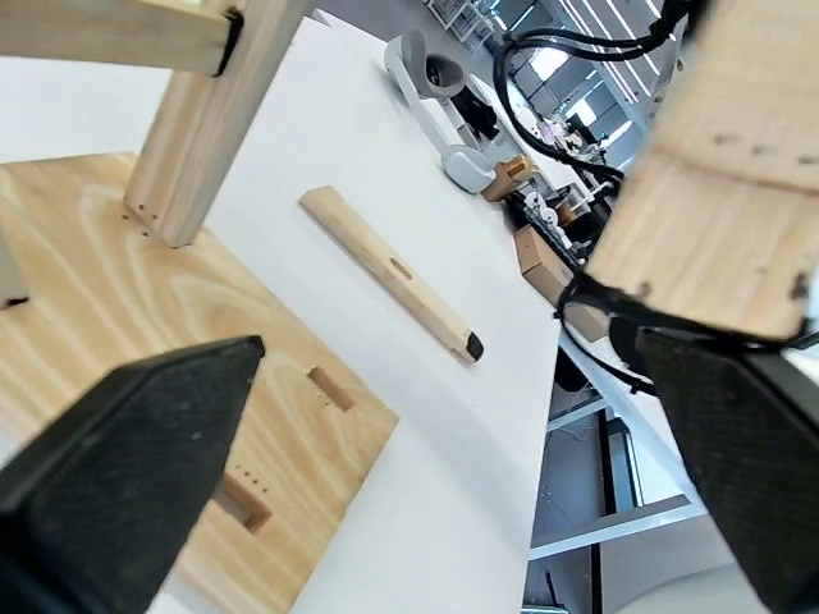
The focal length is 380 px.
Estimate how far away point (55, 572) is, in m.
0.043
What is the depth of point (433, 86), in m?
0.727
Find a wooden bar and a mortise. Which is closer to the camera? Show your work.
Wooden bar: at (177, 35), depth: about 14.1 cm
Mortise: at (320, 377), depth: about 23.0 cm
Comparison: 14.1 < 23.0
Answer: wooden bar
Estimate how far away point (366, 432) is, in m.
0.227
